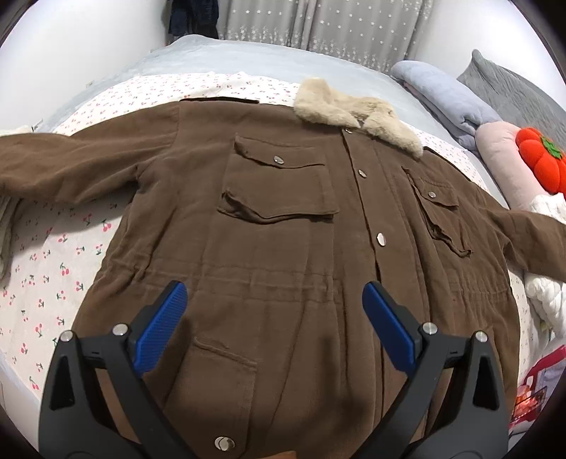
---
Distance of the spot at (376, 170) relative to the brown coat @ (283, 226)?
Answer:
About 18.9 cm apart.
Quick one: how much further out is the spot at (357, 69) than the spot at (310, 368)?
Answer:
Around 78.5 cm, I think.
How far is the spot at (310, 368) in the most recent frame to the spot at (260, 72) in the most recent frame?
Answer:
About 78.9 cm apart.
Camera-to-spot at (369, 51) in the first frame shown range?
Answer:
That's 145.7 cm.
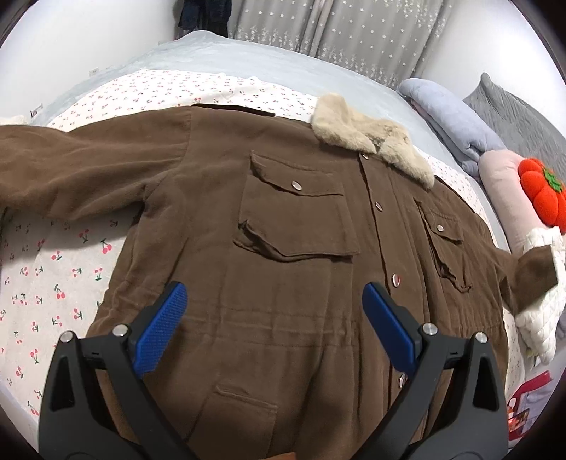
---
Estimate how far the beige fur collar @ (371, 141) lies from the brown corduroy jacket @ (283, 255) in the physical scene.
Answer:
Approximately 32.3 cm.
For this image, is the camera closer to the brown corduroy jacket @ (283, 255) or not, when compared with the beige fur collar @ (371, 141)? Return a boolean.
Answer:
true
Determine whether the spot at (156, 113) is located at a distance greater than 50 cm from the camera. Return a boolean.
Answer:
false
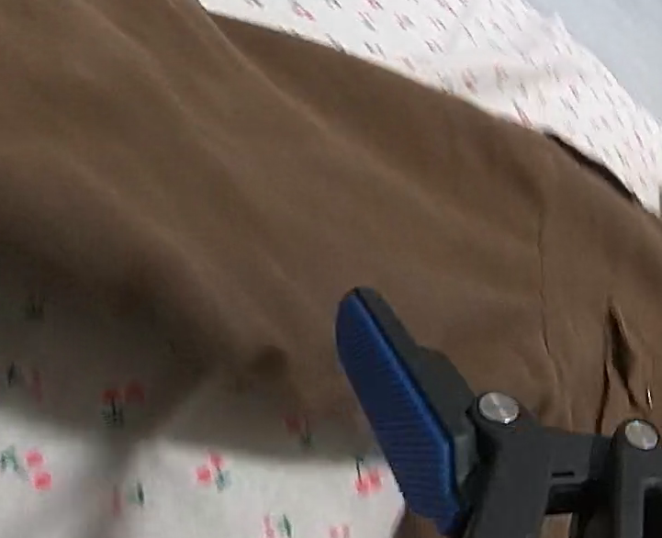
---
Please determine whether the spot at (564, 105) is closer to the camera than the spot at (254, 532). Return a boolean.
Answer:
false
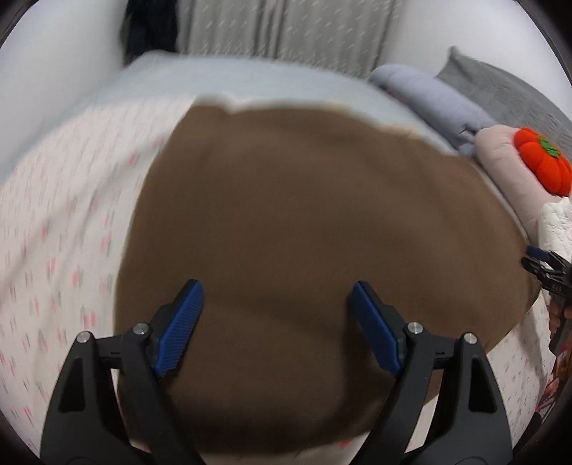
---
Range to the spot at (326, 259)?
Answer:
I'd estimate 14.6 cm.
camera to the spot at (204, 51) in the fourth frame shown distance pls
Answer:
The spot at (204, 51) in the fourth frame shown sits about 146.7 cm away.
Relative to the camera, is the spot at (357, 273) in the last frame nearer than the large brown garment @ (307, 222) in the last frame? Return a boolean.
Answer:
true
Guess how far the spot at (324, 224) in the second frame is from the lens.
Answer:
The depth is 25.6 cm.
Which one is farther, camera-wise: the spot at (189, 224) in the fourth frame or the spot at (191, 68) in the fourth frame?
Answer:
The spot at (191, 68) in the fourth frame is farther.
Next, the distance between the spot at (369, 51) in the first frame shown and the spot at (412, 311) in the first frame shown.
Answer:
That's roughly 234.4 cm.
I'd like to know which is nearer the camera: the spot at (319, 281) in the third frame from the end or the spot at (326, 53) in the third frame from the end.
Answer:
The spot at (319, 281) in the third frame from the end is nearer.
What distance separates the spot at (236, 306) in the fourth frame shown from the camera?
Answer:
Roughly 12.4 cm.
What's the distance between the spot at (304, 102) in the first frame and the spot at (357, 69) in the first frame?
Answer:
Roughly 96.0 cm in a straight line.
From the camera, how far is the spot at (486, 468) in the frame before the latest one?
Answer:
8.0 cm.
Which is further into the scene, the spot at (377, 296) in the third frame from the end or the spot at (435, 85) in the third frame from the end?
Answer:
The spot at (435, 85) in the third frame from the end is the farther one.
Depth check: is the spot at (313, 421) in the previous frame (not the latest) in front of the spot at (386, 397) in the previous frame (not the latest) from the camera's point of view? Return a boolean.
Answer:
false
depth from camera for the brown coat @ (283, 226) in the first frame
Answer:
The camera is 23.0 cm from the brown coat @ (283, 226) in the first frame.
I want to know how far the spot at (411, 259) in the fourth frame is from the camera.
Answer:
Looks like 14.7 cm.
